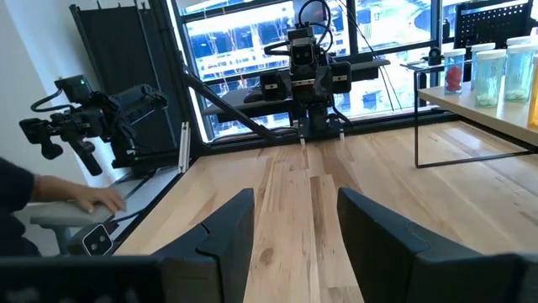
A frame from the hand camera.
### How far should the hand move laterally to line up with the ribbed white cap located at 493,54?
237 mm right.

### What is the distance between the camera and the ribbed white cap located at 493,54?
305 mm.

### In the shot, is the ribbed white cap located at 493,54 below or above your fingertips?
Above.

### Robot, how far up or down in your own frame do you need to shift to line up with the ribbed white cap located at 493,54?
52 mm up.

